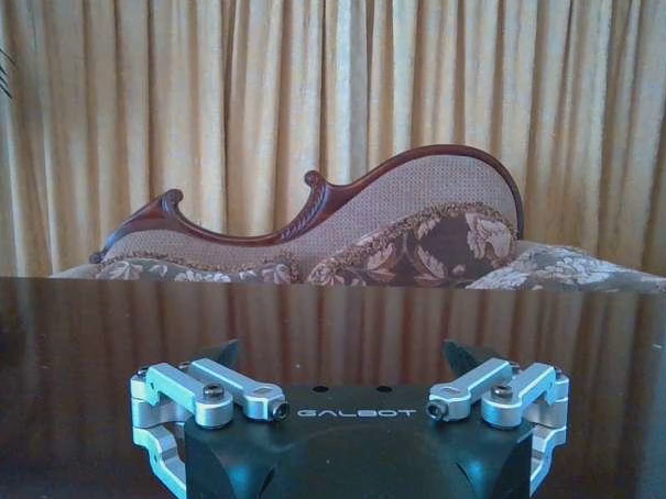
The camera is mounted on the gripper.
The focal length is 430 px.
The depth offset of point x=176, y=13 relative to the glossy tabletop near x=84, y=345 is 178 centimetres.
Point x=333, y=19 is at a depth of 208 centimetres.
In this image, the depth of point x=121, y=259 is roughly 148 centimetres.
The camera depth at point x=544, y=154 is 220 centimetres.
The z-distance from the camera to point x=231, y=240 is 171 centimetres.
Point x=36, y=15 sits 207 centimetres from the camera.
